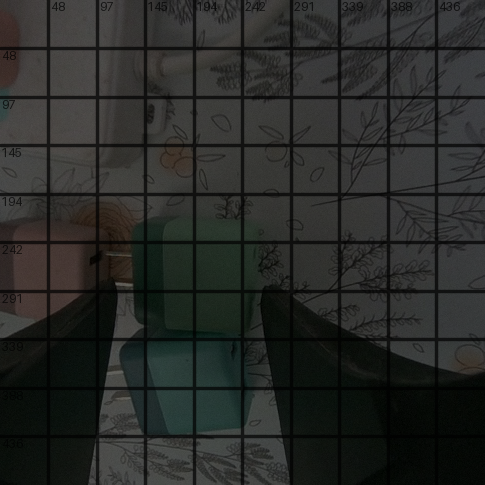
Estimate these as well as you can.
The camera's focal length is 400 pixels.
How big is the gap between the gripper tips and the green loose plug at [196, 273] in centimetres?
Roughly 1.0 cm
